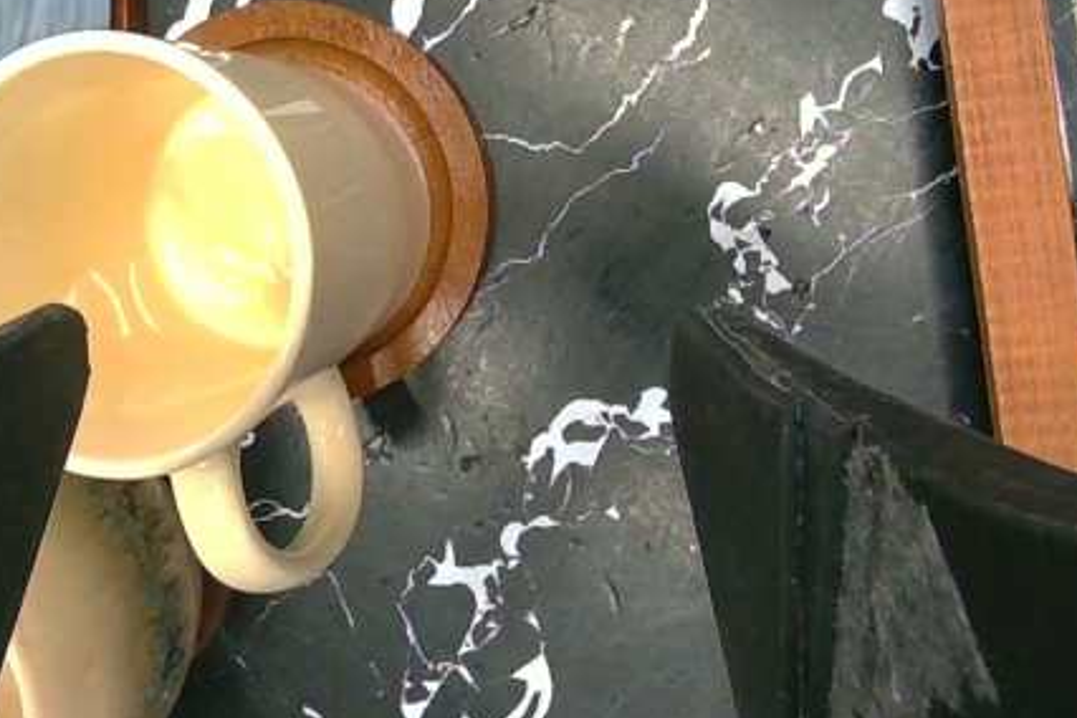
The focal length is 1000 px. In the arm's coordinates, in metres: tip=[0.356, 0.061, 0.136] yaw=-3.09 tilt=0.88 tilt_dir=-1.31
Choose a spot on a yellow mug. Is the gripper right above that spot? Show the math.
Yellow mug: at (137, 241)
Spot straight below the gripper: (495, 261)
Gap right in the image ≈ -0.071 m
Gap up in the image ≈ 0.008 m
Image right, in the arm's axes = (cos(yaw), sin(yaw)) = (cos(-3.09), sin(-3.09)) = (-0.999, -0.052)
Image up, in the arm's axes = (-sin(yaw), cos(yaw)) = (0.052, -0.999)
Move = gap right · image right + gap up · image up = -0.071 · (-0.999, -0.052) + 0.008 · (0.052, -0.999) = (0.071, -0.004) m
New position = tip + move = (0.356, 0.061) + (0.071, -0.004) = (0.427, 0.057) m
Distance to move = √(0.071² + (-0.004)²) = 0.071 m
Lined up (within 0.02 m)? 0.071 ≥ 0.02, so no
